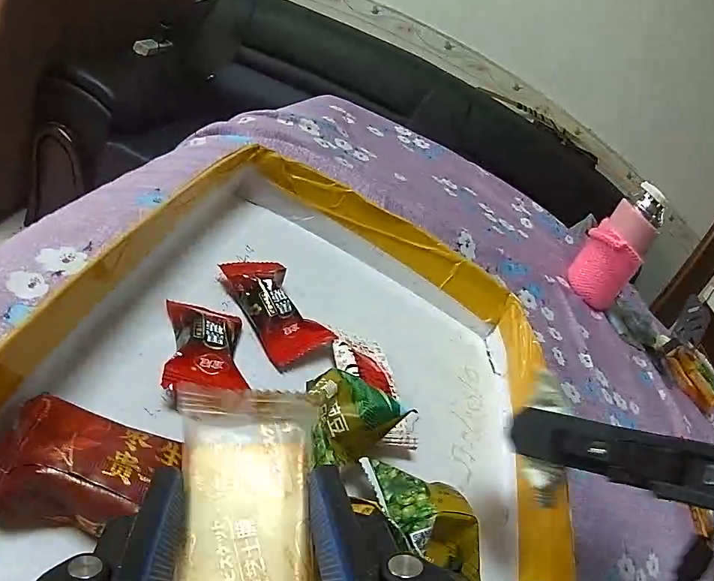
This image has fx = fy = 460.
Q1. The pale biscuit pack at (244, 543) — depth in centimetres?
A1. 10.2

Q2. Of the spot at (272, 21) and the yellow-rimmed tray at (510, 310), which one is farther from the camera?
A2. spot at (272, 21)

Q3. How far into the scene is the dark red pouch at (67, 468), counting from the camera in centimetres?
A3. 9.9

